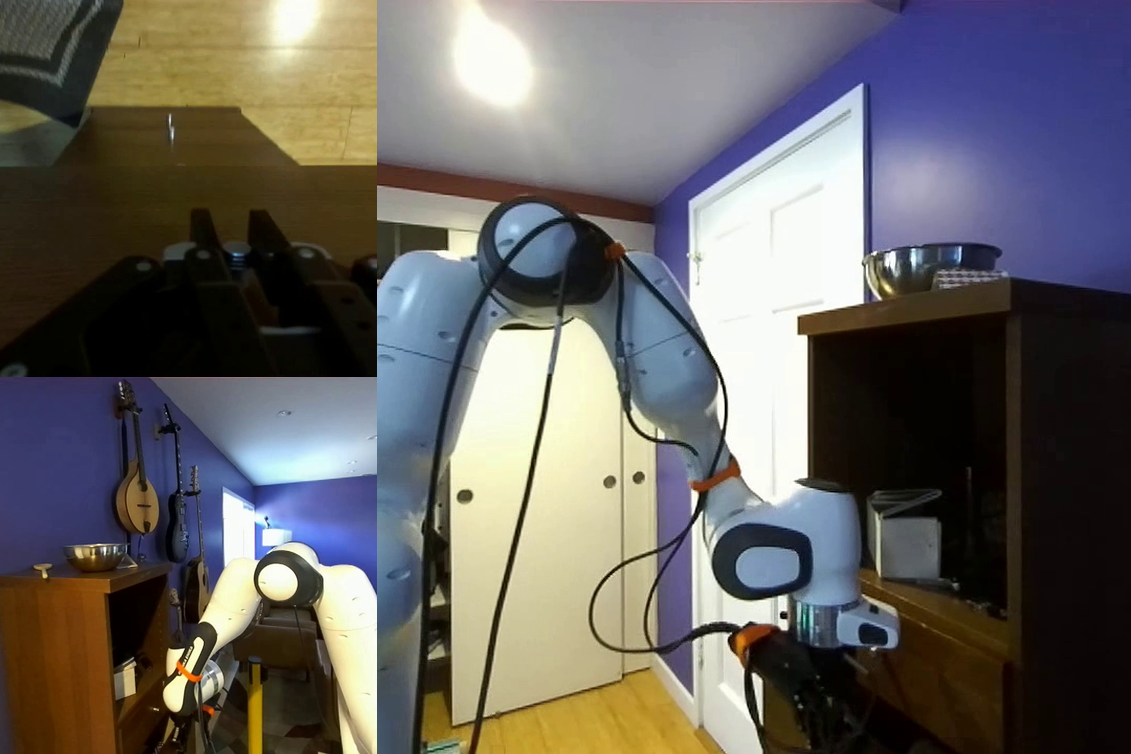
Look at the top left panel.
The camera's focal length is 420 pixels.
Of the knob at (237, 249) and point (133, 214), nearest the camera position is the knob at (237, 249).
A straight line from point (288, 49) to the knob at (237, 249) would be 37.9 inches long.
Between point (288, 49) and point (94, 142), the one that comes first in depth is point (94, 142).
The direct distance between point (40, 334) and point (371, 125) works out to 45.4 inches.
